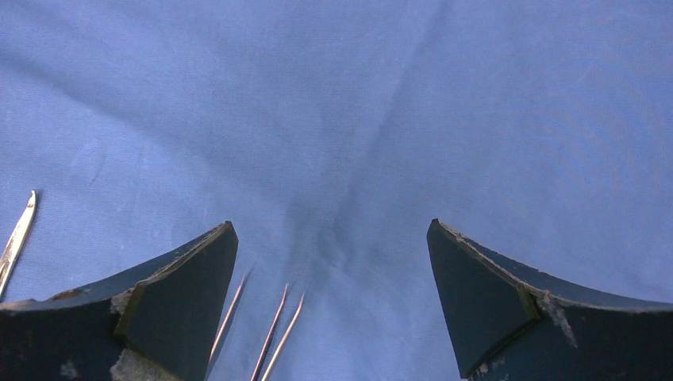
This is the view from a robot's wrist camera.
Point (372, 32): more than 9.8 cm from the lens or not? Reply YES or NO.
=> YES
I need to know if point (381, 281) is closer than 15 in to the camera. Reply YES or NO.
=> YES
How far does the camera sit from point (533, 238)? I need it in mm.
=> 236 mm
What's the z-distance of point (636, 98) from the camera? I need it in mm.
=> 246 mm
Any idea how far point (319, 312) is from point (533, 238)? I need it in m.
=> 0.155 m
